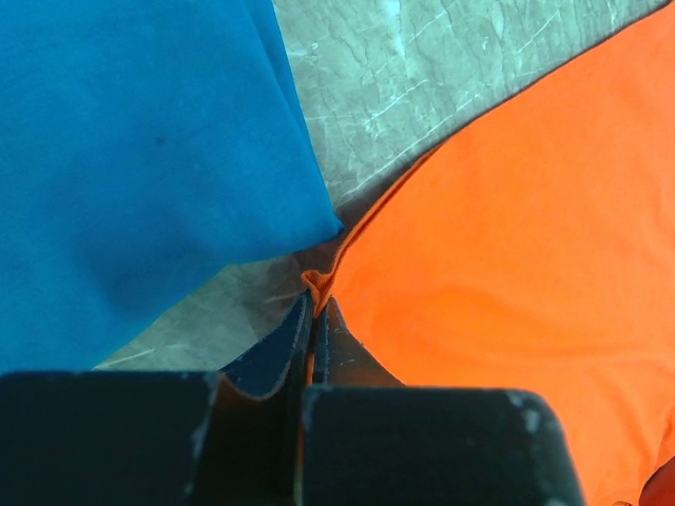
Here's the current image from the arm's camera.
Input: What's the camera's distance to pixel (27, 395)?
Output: about 0.033 meters
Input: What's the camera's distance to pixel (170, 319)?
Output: about 0.162 meters
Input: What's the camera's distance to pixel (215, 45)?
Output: about 0.119 meters
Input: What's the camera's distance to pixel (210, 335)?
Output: about 0.173 meters
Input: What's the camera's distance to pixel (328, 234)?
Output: about 0.156 meters
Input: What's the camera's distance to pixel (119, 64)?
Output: about 0.109 meters
